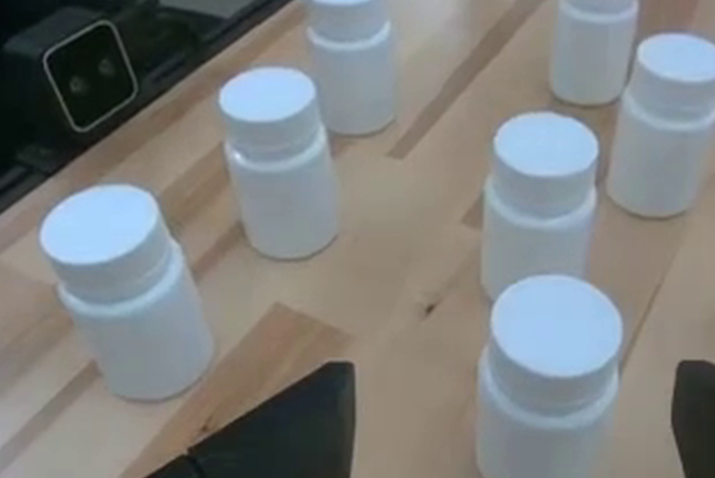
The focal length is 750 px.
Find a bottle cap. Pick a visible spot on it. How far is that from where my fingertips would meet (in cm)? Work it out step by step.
Where the fingertips would meet: pixel (516, 389), depth ≈ 10.9 cm
Bottle cap: pixel (543, 176), depth ≈ 24.6 cm
Forward = object depth - fingertip depth = 24.6 - 10.9 = 13.7 cm
Right of the fingertips ≈ 2.2 cm
Down from the fingertips ≈ -4.6 cm
Straight-line distance = √(forward² + right² + down²) = √(13.7² + 2.2² + (-4.6)²) = 14.6 cm
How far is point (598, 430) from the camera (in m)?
0.21
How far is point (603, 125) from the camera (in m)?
0.38
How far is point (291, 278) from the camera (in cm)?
30.8
